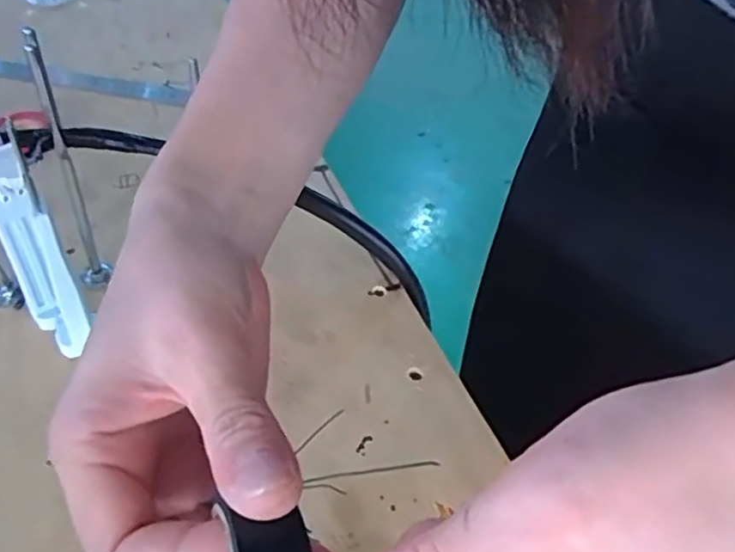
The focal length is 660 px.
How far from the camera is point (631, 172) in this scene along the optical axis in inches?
22.24

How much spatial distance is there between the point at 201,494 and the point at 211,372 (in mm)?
51

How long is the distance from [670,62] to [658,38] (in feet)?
0.07

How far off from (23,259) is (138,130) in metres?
0.25

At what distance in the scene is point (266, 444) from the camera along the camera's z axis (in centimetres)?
16.1

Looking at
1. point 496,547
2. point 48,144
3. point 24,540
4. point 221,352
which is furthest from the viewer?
point 48,144

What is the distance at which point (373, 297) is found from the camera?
416 millimetres

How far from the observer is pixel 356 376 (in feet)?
1.20

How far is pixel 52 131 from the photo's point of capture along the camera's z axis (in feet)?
1.07

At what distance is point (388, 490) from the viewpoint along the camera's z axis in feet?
1.04

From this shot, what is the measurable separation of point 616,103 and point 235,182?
40.3 centimetres

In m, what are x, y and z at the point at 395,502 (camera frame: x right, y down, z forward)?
(0.012, 0.107, 0.313)

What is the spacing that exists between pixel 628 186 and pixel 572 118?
0.07m

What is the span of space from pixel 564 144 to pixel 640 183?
0.07m

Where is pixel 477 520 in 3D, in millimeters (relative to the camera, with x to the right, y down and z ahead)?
(21, 49, 135)

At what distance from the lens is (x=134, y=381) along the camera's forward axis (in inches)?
7.23

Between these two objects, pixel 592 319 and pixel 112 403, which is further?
pixel 592 319

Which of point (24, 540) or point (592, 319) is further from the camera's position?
point (592, 319)

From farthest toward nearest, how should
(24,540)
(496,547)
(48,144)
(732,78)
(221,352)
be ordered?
(732,78)
(48,144)
(24,540)
(221,352)
(496,547)

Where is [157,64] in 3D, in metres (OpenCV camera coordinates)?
(-0.209, -0.209, 0.638)

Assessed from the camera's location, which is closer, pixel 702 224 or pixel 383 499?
pixel 383 499

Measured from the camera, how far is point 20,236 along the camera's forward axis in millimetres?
336

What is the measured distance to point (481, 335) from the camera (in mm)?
596
